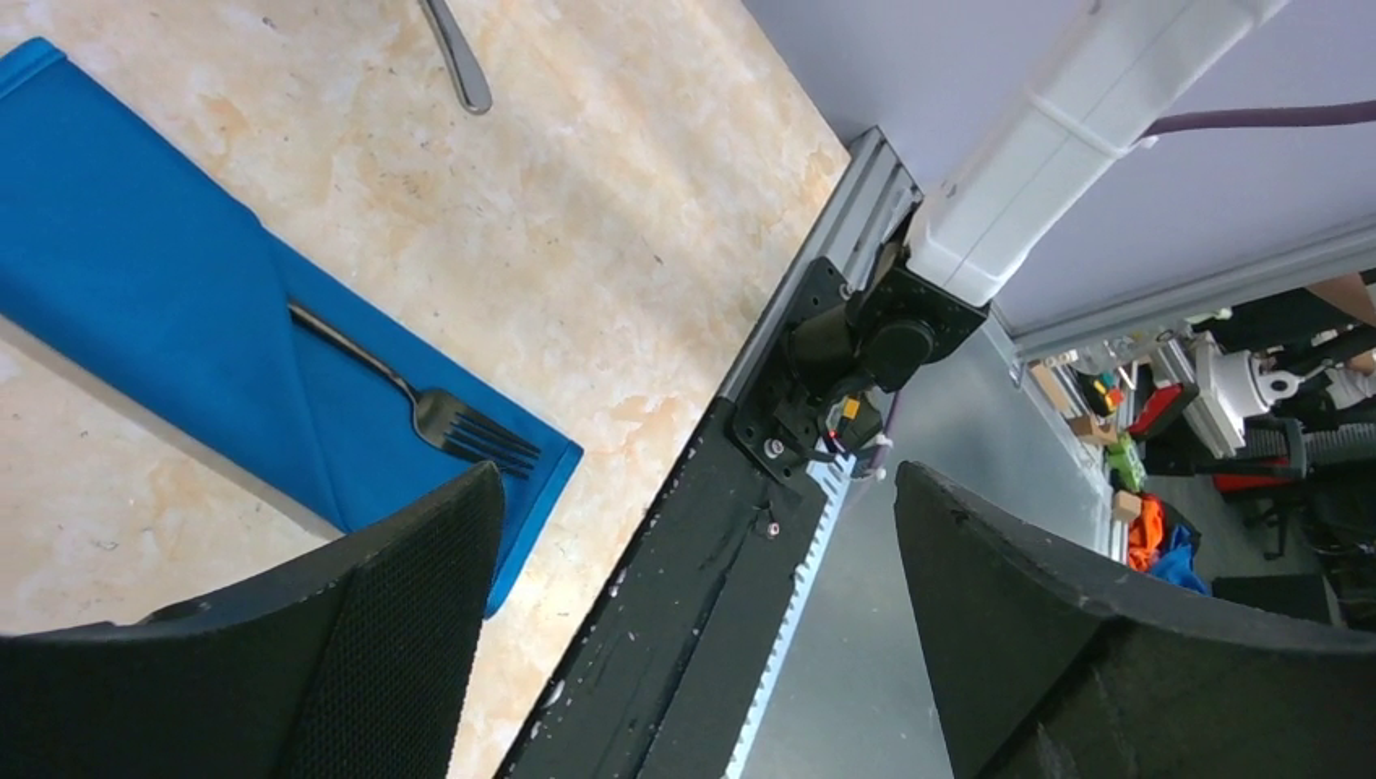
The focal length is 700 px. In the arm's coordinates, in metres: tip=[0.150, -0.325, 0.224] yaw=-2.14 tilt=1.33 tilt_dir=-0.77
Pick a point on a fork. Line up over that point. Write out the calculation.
Fork: pixel (425, 411)
Going straight down, the gripper lands at: (384, 577)
Gap right in the image ≈ 0.002 m
Gap up in the image ≈ 0.073 m
Image right, in the arm's axes = (cos(yaw), sin(yaw)) = (cos(-2.14), sin(-2.14)) = (-0.539, -0.842)
Image up, in the arm's axes = (-sin(yaw), cos(yaw)) = (0.842, -0.539)
Move = gap right · image right + gap up · image up = 0.002 · (-0.539, -0.842) + 0.073 · (0.842, -0.539) = (0.060, -0.041) m
Target = tip + move = (0.150, -0.325) + (0.060, -0.041) = (0.210, -0.366) m
Distance to move = √(0.060² + (-0.041)²) = 0.073 m
Lined up before the move (within 0.02 m)? 0.073 ≥ 0.02, so no
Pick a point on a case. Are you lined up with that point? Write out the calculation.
Case: pixel (148, 310)
Going straight down, the gripper lands at: (384, 577)
Gap right in the image ≈ -0.104 m
Gap up in the image ≈ 0.082 m
Image right, in the arm's axes = (cos(yaw), sin(yaw)) = (cos(-2.14), sin(-2.14)) = (-0.539, -0.842)
Image up, in the arm's axes = (-sin(yaw), cos(yaw)) = (0.842, -0.539)
Move = gap right · image right + gap up · image up = -0.104 · (-0.539, -0.842) + 0.082 · (0.842, -0.539) = (0.125, 0.043) m
Target = tip + move = (0.150, -0.325) + (0.125, 0.043) = (0.275, -0.282) m
Distance to move = √(0.125² + 0.043²) = 0.132 m
Lined up (within 0.02 m)? 0.132 ≥ 0.02, so no
